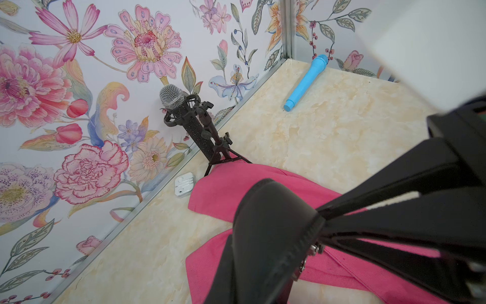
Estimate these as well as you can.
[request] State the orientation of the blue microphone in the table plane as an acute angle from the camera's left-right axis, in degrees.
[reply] 48 degrees
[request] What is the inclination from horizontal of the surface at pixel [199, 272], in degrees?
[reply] 9 degrees
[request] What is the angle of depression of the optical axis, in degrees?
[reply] 53 degrees
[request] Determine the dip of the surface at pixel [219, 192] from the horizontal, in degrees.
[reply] 30 degrees
